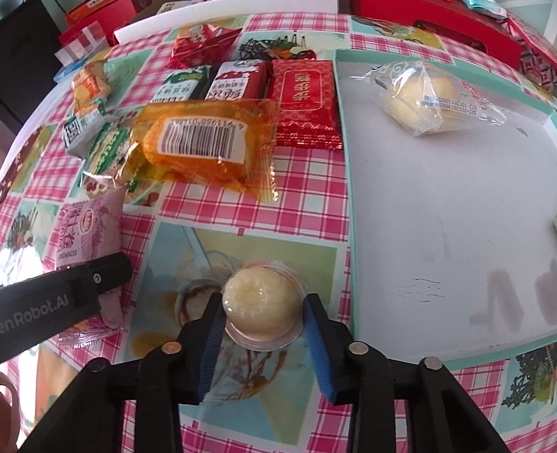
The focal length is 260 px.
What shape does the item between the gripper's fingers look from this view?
It looks roughly round.
Depth estimate for the pink packet near <87, 231>, please. A rough figure will do. Use a full sentence.
The pink packet near <87, 231> is at a depth of 123 millimetres.
Which one is closer up, the pale yellow jelly cup near <257, 291> or the point at <389, 139>? Use a full sentence.
Between the pale yellow jelly cup near <257, 291> and the point at <389, 139>, the one that comes first in depth is the pale yellow jelly cup near <257, 291>.
Please tell me the depth of the point at <133, 222> as seen from the camera. A rough figure will do. Use a full sentence.
The distance from the camera to the point at <133, 222> is 161 millimetres.
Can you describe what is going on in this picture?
A black gripper reaches over a table covered with a patterned, checked cloth, with its fingers on either side of a small pale yellow item. Several wrapped snack packets lie on the left and along the back. On the right is a pale tray with a green rim, holding an item in clear plastic wrapping.
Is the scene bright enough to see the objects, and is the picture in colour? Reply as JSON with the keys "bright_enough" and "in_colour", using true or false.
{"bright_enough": true, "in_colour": true}
How much farther away does the red foil pack near <305, 101> sit than the wrapped bun near <419, 101>? A rough figure will do. Use a full sentence.
Along the viewing axis, the red foil pack near <305, 101> lies beyond the wrapped bun near <419, 101> by 48 millimetres.
